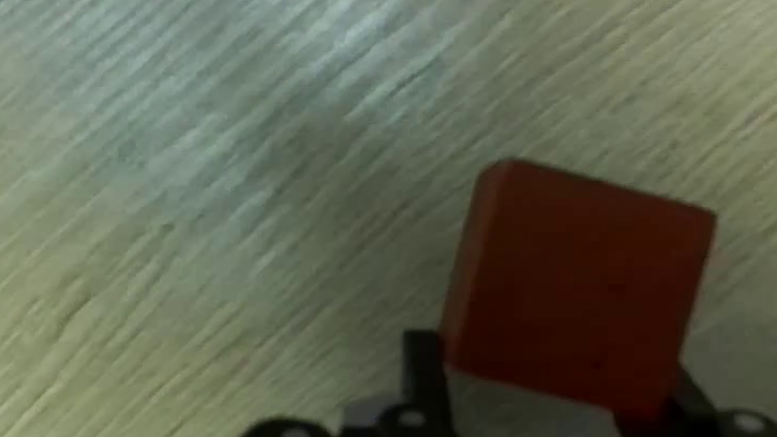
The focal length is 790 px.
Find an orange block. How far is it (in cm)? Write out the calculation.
Pixel: (584, 252)
Opposite edges: (546, 392), (602, 182)
Apparent span = √((602 - 546)² + (392 - 182)²) = 217 px
True span ≈ 4.1 cm
Depth = focal length × true span / apparent span = 790 × 4.1 / 217 = 14.9 cm
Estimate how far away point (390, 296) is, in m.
0.194
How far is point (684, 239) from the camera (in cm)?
14.6
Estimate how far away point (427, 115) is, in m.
0.190
